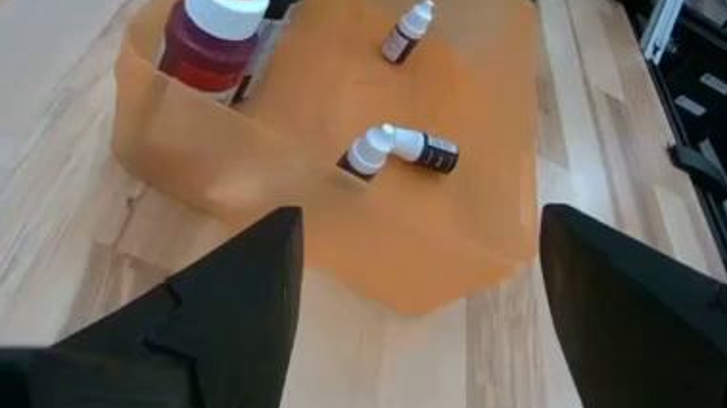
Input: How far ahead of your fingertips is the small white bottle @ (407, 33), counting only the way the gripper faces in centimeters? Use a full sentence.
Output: Depth-wise, along the approach, the small white bottle @ (407, 33) lies in front of the fingers by 30.5 centimeters.
